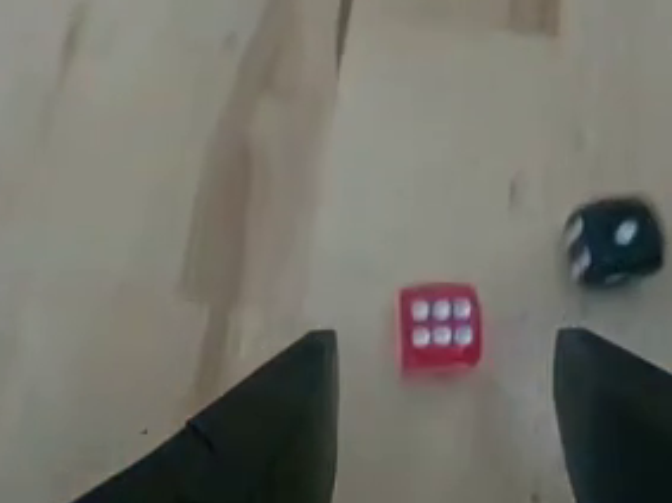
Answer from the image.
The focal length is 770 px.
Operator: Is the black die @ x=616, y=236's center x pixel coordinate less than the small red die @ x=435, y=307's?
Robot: no
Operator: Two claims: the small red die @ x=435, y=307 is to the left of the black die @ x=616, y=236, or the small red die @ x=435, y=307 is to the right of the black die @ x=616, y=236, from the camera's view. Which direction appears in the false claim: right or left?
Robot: right
